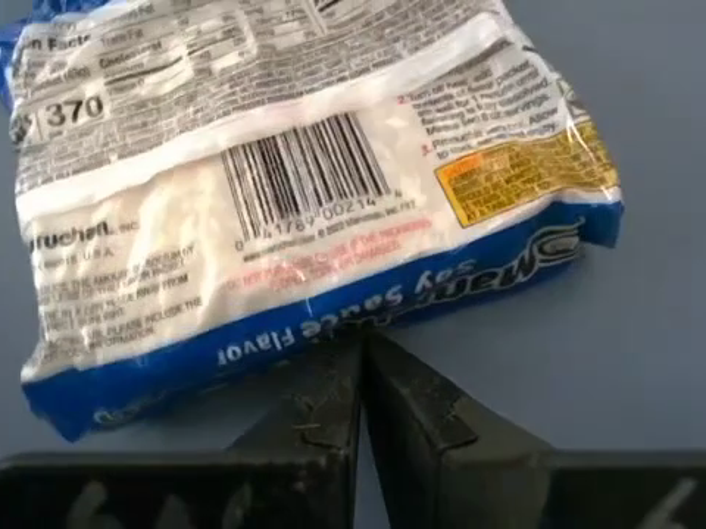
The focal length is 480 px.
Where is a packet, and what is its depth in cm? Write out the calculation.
Position in the image: (300, 219)
Edges: (22, 234), (542, 58)
Size in pixels = √((542 − 22)² + (234 − 58)²) = 549 px
True size ≈ 10.9 cm
Distance = focal length × true size / size in pixels = 480 × 10.9 / 549 = 9.5 cm
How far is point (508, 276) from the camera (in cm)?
9.7
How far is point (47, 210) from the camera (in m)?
0.092
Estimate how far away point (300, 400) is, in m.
0.072
